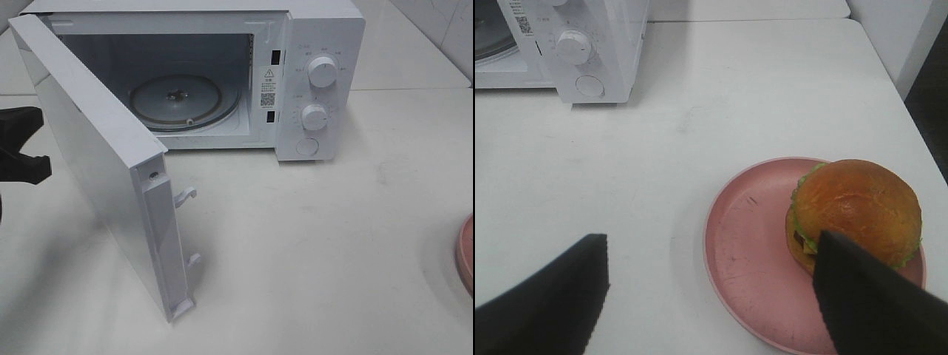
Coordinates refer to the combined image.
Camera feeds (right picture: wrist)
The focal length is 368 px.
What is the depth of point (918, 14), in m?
0.501
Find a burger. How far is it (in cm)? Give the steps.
Position in the image: (857, 211)
Opposite edges: (786, 218), (920, 211)
Size in pixels = sqrt((920 - 786)**2 + (218 - 211)**2) = 134 px
Physical size ~ 11.9 cm
Depth = focal length * physical size / size in pixels = 368 * 11.9 / 134 = 32.7 cm
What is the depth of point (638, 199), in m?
0.428
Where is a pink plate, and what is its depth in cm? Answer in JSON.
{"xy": [745, 259], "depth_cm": 37.3}
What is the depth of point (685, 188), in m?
0.438
